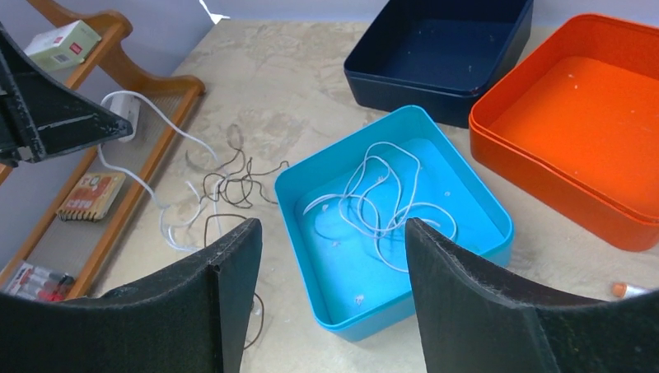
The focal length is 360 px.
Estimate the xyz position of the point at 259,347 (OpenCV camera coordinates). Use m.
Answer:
(-0.071, 0.164, 0.365)

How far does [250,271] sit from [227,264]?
0.027 metres

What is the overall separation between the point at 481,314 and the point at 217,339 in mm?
66

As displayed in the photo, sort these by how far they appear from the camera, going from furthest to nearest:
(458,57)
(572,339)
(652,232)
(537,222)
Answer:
(458,57) → (537,222) → (652,232) → (572,339)

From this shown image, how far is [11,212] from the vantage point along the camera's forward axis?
0.604m

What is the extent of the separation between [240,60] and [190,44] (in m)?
0.221

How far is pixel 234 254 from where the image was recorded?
108 mm

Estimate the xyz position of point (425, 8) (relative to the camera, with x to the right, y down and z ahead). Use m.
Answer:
(0.141, -0.261, 0.521)

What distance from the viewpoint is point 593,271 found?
0.965 feet

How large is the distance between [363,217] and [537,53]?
253 millimetres

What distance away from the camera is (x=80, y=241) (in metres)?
0.532

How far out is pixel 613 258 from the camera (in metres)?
0.294

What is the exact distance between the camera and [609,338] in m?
0.042

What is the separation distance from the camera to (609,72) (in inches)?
15.09

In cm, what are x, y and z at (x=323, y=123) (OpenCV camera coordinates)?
(-0.9, -8.9, 50.3)

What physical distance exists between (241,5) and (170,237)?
513mm

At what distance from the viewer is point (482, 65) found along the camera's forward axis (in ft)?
1.486

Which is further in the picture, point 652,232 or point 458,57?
point 458,57

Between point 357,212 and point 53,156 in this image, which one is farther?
point 357,212

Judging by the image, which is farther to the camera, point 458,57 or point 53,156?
point 458,57

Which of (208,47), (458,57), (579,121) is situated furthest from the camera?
(208,47)

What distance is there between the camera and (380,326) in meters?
0.318

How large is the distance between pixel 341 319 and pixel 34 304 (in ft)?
1.077
